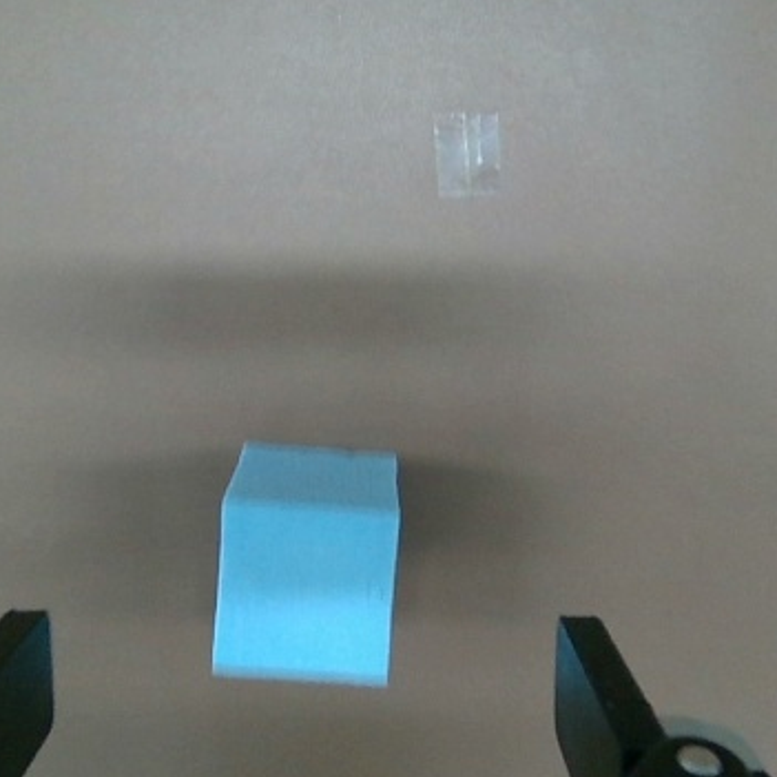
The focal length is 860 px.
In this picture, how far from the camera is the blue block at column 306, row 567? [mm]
274 mm.
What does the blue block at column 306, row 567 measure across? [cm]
5.8 cm.
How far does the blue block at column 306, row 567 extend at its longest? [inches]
3.2 in.
